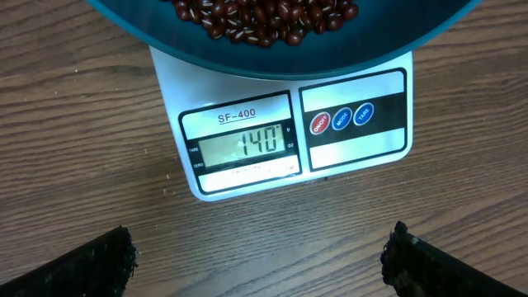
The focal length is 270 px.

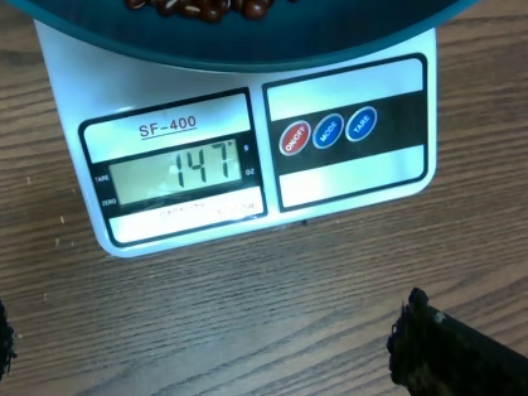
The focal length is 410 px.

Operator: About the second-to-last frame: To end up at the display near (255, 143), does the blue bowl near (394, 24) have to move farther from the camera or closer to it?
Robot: farther
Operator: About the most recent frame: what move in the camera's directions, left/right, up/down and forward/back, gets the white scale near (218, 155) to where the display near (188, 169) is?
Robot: left by 1.3 cm, down by 0.6 cm and forward by 0.0 cm
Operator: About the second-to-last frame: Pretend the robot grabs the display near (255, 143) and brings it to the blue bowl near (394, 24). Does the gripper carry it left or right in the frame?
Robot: right
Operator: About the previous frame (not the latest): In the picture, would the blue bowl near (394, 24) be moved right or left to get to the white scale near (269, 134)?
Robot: left
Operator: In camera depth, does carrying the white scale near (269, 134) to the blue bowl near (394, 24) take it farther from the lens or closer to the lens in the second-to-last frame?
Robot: closer
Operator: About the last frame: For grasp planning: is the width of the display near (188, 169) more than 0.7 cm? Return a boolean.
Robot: true
